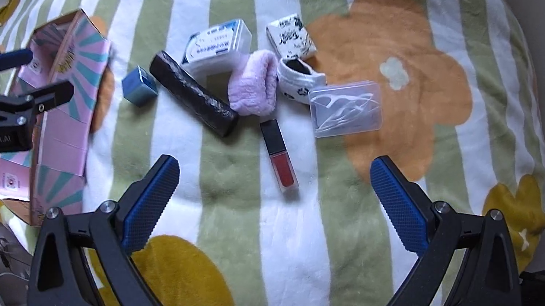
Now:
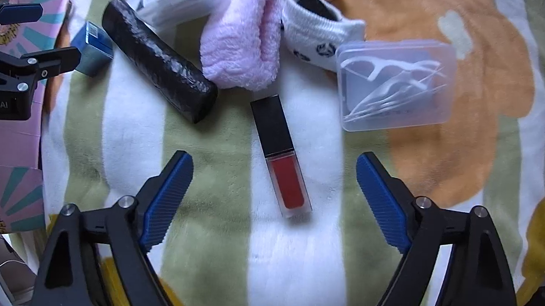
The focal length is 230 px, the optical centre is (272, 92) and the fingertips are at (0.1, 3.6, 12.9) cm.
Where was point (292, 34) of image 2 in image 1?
[283, 83]
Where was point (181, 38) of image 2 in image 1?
[211, 83]
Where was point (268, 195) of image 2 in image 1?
[272, 181]
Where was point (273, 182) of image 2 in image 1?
[274, 172]
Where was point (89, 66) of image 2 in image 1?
[138, 99]
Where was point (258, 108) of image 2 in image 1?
[264, 126]
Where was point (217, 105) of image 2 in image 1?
[238, 126]
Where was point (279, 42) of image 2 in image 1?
[275, 87]
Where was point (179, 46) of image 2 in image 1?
[210, 88]
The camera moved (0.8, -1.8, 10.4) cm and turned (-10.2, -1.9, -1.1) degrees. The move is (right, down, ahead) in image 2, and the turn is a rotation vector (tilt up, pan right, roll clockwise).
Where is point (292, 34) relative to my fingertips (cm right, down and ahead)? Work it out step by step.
Same point in image 1: (283, 83)
Lens distortion: small
Corrected for the turn = (283, 83) rotated by (10.2, 1.9, 1.1) degrees = (292, 41)
Disparity in y = 41 − 34 = 7 px, too small to triangulate
Depth by eye ≈ 13.9 cm
Right of the camera = (x − centre x) × depth / focal length = (292 − 272) × 13.9 / 230 = 1.2 cm
Down from the camera = (y − centre y) × depth / focal length = (34 − 92) × 13.9 / 230 = -3.5 cm
From the fingertips = (right, down, depth) − fingertips = (1.2, -3.5, 13.9) − (0.1, 3.6, 12.9) = (1.1, -7.1, 1.0) cm
Between the fingers? no
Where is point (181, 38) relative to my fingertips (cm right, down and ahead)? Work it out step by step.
Same point in image 1: (211, 83)
Lens distortion: too large to triangulate
Depth by eye ≈ 16.8 cm
Right of the camera ≈ -7.3 cm
Down from the camera ≈ -4.3 cm
From the fingertips = (right, down, depth) − fingertips = (-7.3, -4.3, 16.8) − (0.1, 3.6, 12.9) = (-7.4, -7.9, 3.9) cm
Between the fingers? no
